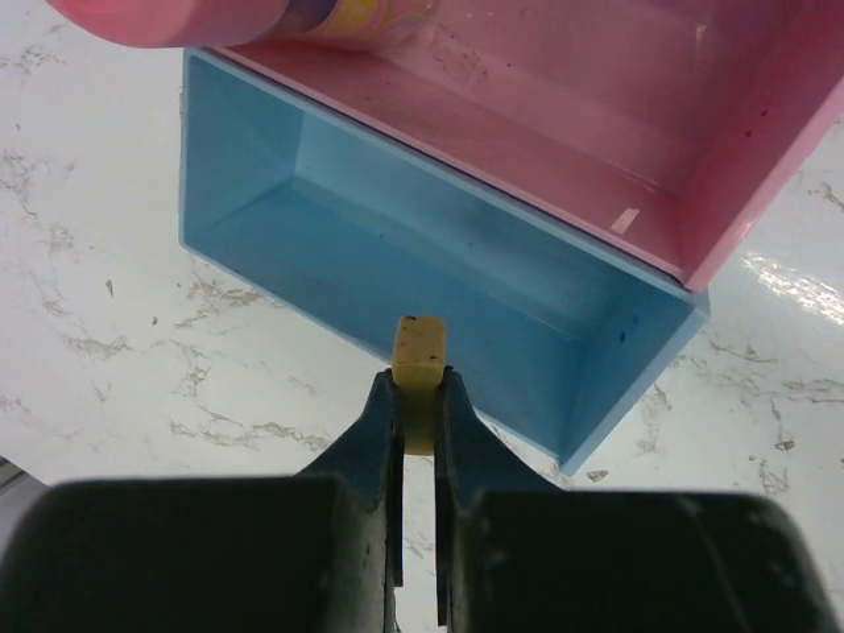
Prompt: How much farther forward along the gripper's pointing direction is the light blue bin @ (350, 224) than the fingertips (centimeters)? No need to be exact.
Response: about 11 cm

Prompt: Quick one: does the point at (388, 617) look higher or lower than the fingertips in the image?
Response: lower

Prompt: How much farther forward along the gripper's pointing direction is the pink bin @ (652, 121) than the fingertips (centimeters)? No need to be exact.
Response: about 9 cm

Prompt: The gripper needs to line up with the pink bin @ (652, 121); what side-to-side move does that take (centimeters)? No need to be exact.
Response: 8 cm right

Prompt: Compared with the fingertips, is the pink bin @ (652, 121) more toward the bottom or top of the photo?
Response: top

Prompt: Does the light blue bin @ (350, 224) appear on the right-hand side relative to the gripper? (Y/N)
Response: N

